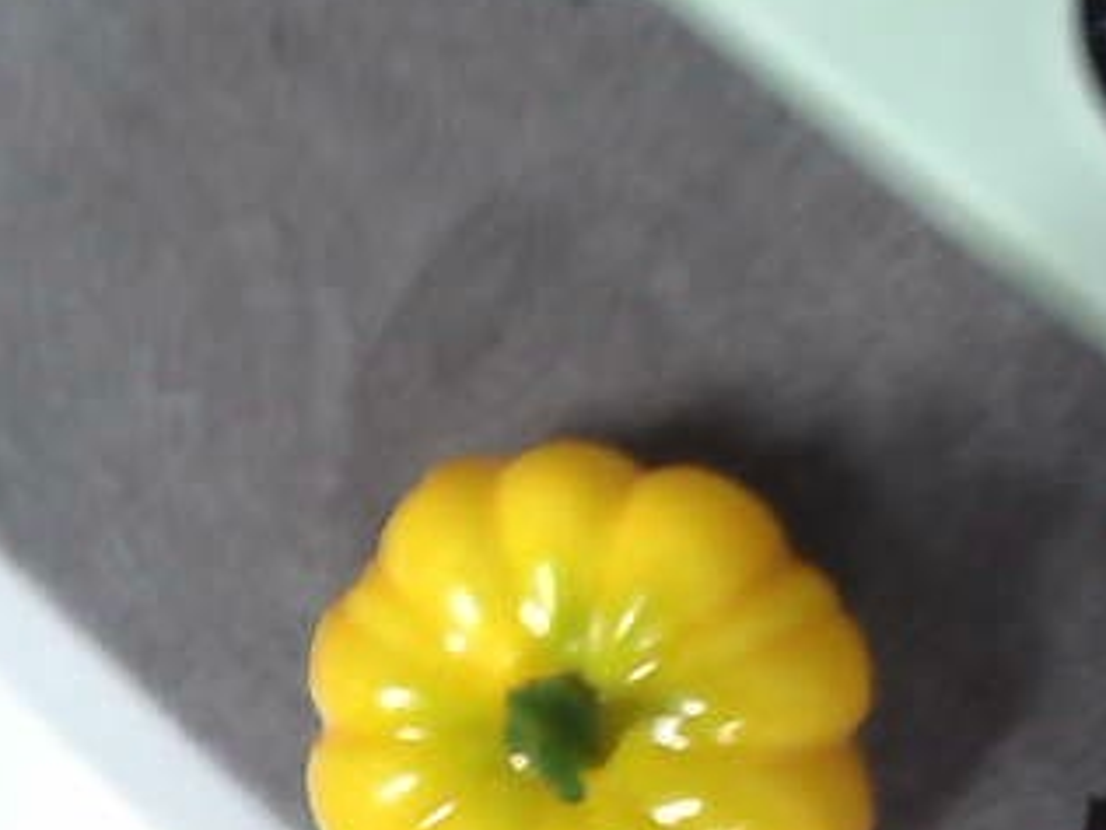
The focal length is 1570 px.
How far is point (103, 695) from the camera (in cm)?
28.0
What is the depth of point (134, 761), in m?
0.279
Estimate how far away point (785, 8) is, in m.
0.196
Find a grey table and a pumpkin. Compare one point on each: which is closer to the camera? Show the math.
Grey table: pixel (50, 169), depth ≈ 28.4 cm
Pumpkin: pixel (589, 726), depth ≈ 20.6 cm
Comparison: 20.6 < 28.4
Closer to the camera: pumpkin
